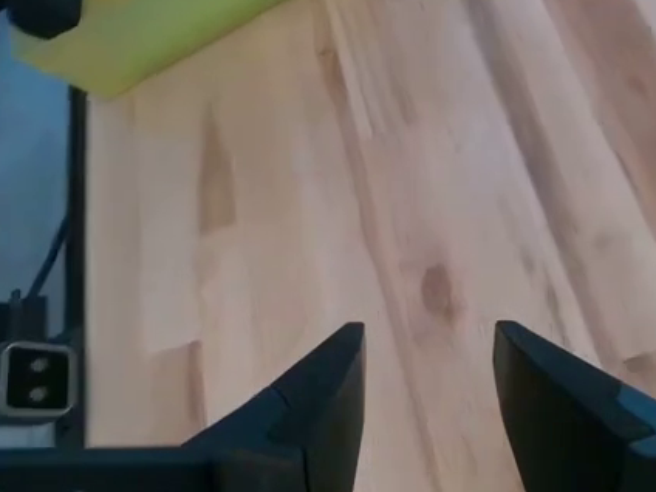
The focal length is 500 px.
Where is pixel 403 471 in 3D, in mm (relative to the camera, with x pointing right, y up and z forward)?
(38, -113, 247)

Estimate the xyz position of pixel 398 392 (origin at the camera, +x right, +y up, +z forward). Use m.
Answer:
(0.037, -0.077, 0.260)

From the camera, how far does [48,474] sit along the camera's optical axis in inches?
1.48

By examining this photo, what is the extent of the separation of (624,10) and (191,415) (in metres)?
0.347

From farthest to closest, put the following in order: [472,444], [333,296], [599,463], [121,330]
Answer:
[121,330]
[333,296]
[472,444]
[599,463]

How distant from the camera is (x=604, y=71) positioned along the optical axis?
10.32 inches

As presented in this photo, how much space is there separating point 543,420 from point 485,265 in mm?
191

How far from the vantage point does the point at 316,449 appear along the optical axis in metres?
0.062

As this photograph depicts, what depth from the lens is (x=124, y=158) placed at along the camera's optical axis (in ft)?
1.362

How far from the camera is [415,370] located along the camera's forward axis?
260 mm

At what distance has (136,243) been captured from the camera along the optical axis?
380 mm

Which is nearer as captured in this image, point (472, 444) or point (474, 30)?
point (472, 444)

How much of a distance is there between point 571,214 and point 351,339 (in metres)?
0.197

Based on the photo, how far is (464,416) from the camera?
24.1 cm

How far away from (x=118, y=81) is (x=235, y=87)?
0.111 m

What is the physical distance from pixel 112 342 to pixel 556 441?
344mm

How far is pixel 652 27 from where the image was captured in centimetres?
25.7

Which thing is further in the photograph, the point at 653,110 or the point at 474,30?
the point at 474,30

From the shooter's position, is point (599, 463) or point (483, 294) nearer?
point (599, 463)

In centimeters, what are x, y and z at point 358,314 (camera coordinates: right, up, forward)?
(1.8, -3.9, 28.4)

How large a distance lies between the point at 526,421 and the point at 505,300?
0.177 metres

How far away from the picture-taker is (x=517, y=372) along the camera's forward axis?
3.38 inches

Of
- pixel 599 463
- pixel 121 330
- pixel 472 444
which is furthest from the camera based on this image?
pixel 121 330
